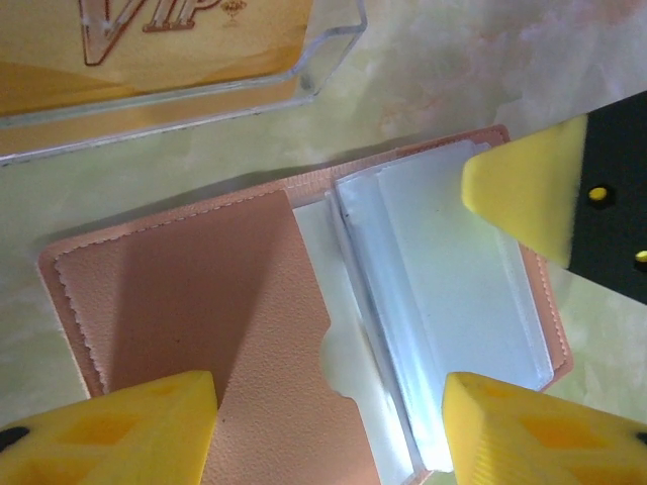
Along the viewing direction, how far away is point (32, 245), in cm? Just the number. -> 8.5
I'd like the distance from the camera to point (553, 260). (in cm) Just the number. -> 9.8
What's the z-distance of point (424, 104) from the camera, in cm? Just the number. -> 14.4
